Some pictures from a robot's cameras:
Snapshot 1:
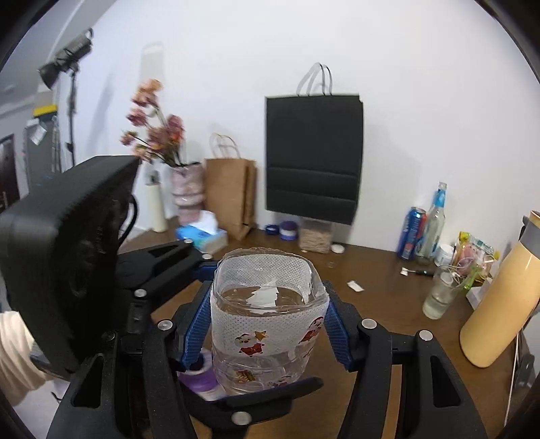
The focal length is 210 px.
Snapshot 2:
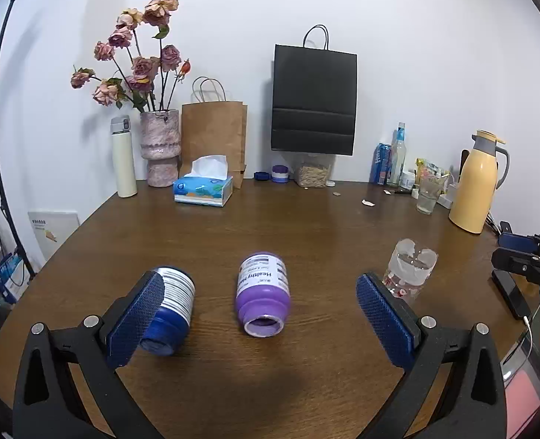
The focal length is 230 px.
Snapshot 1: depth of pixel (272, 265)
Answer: 135 mm.
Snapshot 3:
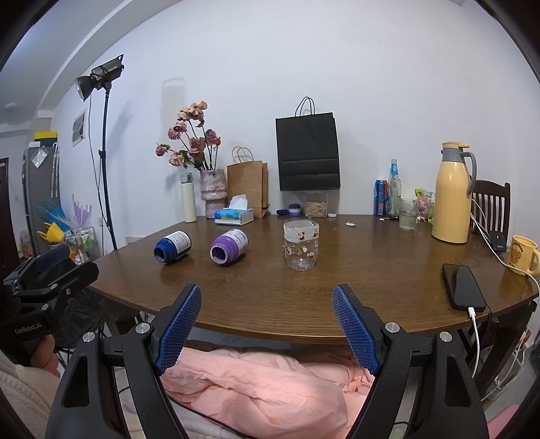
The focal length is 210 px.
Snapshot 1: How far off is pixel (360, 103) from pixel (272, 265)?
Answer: 446 mm.
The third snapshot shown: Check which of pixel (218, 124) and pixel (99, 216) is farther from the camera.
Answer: Pixel (99, 216).
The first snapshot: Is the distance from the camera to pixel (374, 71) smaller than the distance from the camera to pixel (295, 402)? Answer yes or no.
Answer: No.
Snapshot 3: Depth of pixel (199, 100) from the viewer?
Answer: 948 mm.
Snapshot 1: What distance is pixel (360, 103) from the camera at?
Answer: 377 mm.
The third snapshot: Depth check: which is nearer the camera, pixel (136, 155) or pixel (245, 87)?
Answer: Pixel (245, 87).
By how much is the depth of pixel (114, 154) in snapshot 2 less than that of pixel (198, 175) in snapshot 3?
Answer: 519 mm.
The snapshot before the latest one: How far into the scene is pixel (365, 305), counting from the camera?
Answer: 100 mm.
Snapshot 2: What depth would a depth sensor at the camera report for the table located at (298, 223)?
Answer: 509 mm.
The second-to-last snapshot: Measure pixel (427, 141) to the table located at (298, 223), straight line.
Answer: 787 mm.
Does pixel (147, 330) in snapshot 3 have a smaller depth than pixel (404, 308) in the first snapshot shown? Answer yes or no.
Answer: Yes.
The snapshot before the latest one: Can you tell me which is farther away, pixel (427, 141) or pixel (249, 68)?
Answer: Pixel (427, 141).
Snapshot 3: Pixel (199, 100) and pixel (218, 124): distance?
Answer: 216 mm.
